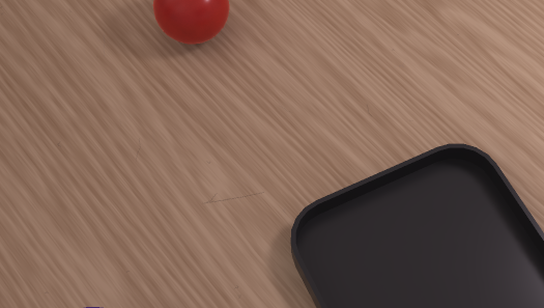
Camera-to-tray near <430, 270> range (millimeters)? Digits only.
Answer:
763
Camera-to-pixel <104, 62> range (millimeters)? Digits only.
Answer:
892
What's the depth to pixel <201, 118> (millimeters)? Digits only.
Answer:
854
